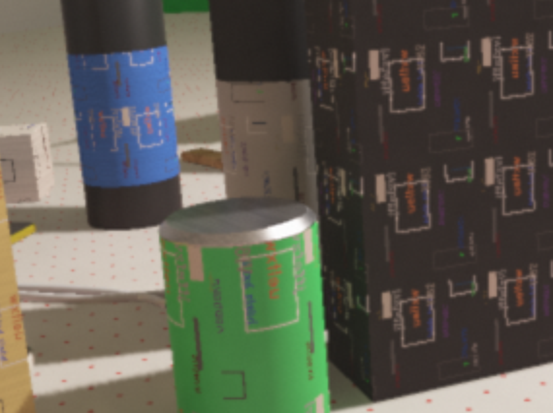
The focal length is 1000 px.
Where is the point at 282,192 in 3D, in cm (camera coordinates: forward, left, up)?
(59.1, -0.3, 0.8)

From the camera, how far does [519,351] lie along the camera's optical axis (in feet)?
1.748

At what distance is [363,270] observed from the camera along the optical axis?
1.625 feet

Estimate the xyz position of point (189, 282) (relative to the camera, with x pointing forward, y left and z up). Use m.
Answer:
(0.444, 0.039, -0.034)

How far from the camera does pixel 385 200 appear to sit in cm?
48.8

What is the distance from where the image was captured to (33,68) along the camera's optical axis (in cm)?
243.2

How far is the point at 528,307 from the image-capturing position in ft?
1.735

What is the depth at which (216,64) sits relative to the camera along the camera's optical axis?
23.73 inches

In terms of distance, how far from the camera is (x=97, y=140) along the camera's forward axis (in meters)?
0.867

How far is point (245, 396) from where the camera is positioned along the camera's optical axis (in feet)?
1.476

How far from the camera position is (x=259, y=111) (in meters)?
0.583
